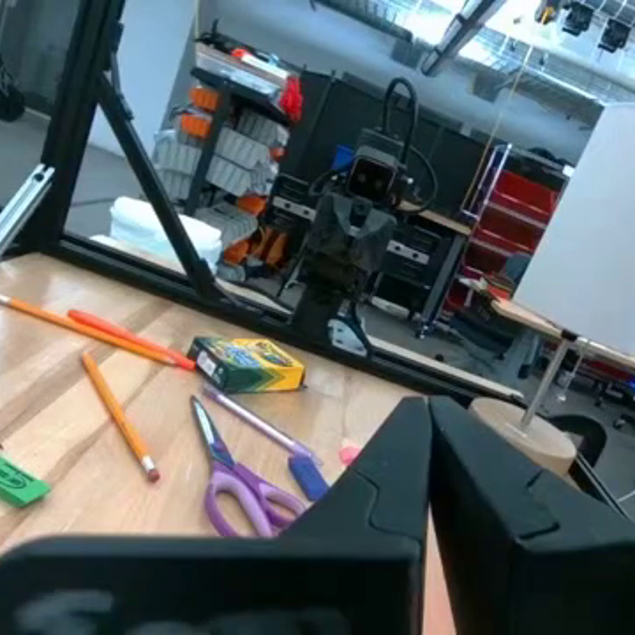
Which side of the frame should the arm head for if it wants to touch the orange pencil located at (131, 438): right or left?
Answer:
left
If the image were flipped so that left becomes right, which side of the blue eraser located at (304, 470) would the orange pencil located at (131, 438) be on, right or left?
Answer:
right
